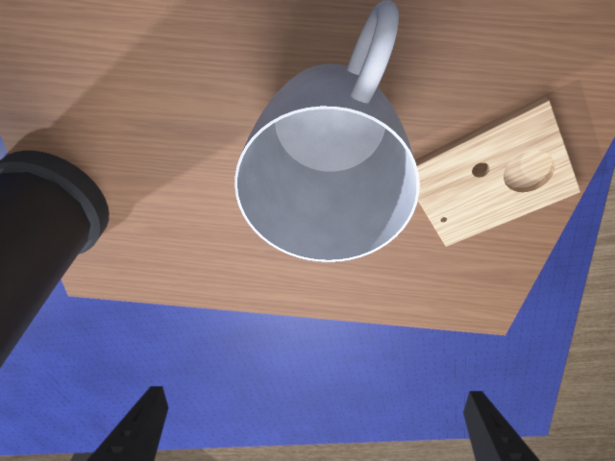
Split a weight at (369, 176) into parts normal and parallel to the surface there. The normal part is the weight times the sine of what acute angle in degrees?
9 degrees

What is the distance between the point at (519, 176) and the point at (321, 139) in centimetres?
14.1 cm

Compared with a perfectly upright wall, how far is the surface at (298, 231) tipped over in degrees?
2 degrees

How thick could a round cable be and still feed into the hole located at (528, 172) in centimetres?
3.3 cm

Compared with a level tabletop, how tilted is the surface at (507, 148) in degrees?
0 degrees

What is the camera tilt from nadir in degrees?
39 degrees

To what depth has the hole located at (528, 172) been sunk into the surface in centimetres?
0.6 cm

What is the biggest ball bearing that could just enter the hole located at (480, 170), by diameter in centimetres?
1.2 cm

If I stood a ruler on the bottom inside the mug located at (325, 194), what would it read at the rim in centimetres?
8.5 cm

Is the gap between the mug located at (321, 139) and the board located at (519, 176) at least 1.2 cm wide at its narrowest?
yes

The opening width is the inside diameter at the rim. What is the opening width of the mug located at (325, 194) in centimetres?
9.1 cm

